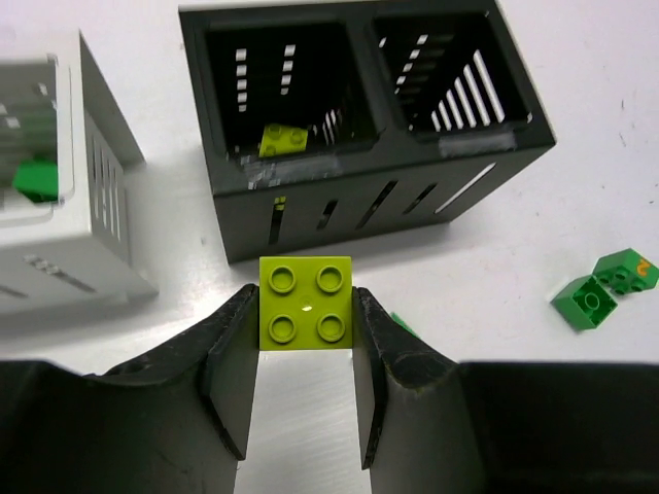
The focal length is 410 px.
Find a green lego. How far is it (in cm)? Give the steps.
Location: (305, 301)
Edges: (305, 257), (305, 349)
Size in pixels = 349 - 257 = 92 px
True size ≈ 3.1 cm
Distance = focal length * true size / size in pixels = 410 * 3.1 / 92 = 13.8 cm
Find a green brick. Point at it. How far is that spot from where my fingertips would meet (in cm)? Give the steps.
Where the fingertips would meet: pixel (307, 296), depth ≈ 14.9 cm
Green brick: pixel (582, 303), depth ≈ 32.1 cm
Ahead = object depth - fingertip depth = 32.1 - 14.9 = 17.2 cm
Right of the fingertips ≈ 21.4 cm
Down from the fingertips ≈ 2.5 cm
Total distance = sqrt(ahead^2 + right^2 + down^2) = sqrt(17.2^2 + 21.4^2 + 2.5^2) = 27.6 cm
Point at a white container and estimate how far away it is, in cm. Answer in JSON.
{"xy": [65, 252], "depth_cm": 18.1}
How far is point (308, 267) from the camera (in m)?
0.137
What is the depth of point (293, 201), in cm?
21.0
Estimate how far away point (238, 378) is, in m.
0.102
